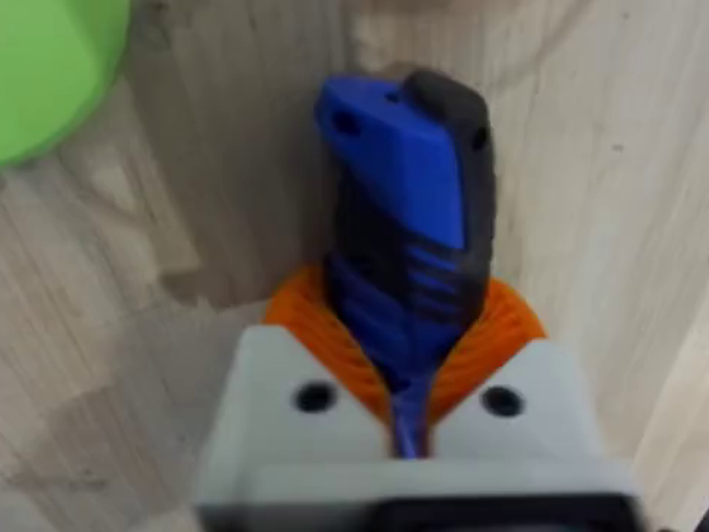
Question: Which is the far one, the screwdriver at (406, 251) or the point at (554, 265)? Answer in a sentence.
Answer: Looking at the screwdriver at (406, 251) and the point at (554, 265), the one further back is the point at (554, 265).

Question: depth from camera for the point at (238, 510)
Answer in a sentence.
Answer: Relative to the camera, the point at (238, 510) sits at a depth of 120 millimeters.

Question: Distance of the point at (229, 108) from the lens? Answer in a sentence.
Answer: In camera coordinates, the point at (229, 108) has a depth of 147 millimeters.

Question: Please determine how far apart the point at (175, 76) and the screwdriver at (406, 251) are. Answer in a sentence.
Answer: The straight-line distance between the point at (175, 76) and the screwdriver at (406, 251) is 75 millimeters.

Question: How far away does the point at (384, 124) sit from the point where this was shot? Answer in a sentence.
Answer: The camera sees the point at (384, 124) at a depth of 134 millimeters.

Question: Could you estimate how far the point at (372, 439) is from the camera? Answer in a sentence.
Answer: The point at (372, 439) appears at a camera distance of 130 millimeters.

